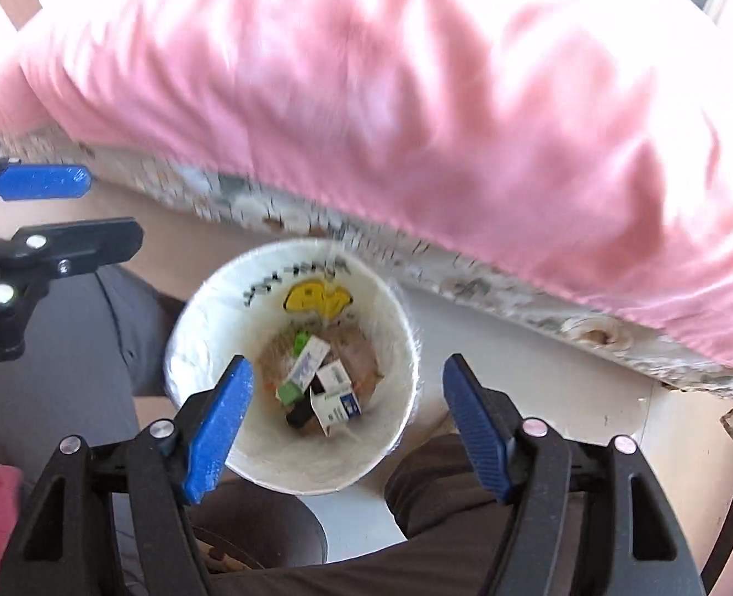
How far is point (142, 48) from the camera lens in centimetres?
15.6

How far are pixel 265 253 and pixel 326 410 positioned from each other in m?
0.249

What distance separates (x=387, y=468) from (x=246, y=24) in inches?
23.91

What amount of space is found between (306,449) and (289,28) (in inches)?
17.31

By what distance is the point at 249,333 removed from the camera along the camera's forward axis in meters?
0.448

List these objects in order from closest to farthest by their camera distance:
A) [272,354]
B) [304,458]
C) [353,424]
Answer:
[304,458], [353,424], [272,354]

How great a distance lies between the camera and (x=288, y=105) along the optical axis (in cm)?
17.6

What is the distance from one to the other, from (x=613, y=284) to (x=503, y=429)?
0.177 m

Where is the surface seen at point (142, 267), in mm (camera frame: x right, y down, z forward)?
(-495, -60, 630)

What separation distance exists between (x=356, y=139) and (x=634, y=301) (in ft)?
0.736

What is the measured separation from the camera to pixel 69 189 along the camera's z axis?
0.118 metres

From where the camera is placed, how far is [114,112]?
199 millimetres

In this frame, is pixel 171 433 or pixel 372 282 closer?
pixel 171 433

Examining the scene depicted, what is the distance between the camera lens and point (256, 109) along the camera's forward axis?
0.605 feet

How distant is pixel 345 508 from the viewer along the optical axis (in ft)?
1.670

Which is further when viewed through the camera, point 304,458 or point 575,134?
point 304,458

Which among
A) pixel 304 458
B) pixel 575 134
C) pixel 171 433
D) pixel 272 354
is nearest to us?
pixel 171 433

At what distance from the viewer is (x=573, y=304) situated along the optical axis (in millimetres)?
256

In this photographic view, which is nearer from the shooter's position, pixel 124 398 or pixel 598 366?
pixel 124 398

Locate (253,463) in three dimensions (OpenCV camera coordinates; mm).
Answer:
(-108, 166, 294)

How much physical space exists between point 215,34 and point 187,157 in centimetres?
11.8

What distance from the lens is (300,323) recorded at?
0.524 m

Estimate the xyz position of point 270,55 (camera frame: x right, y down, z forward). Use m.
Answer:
(-0.054, -0.140, 0.154)
